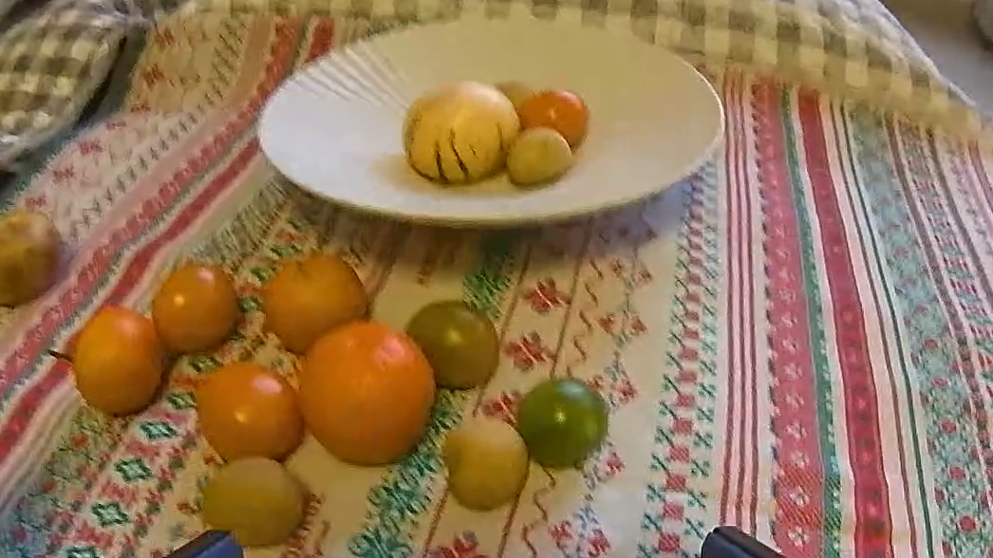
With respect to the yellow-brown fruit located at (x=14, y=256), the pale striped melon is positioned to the right in the frame.
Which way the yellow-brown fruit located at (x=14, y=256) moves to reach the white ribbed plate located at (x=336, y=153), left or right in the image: right.
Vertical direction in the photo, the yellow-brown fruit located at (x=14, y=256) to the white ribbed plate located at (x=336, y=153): up.
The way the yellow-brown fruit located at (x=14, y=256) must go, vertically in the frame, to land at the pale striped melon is up.
